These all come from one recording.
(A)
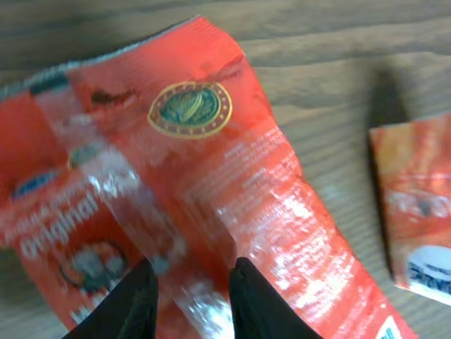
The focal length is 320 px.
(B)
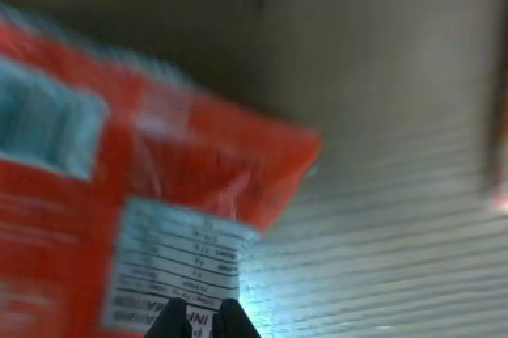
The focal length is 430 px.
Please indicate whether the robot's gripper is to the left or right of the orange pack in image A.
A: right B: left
B: left
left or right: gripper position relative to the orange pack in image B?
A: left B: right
B: right
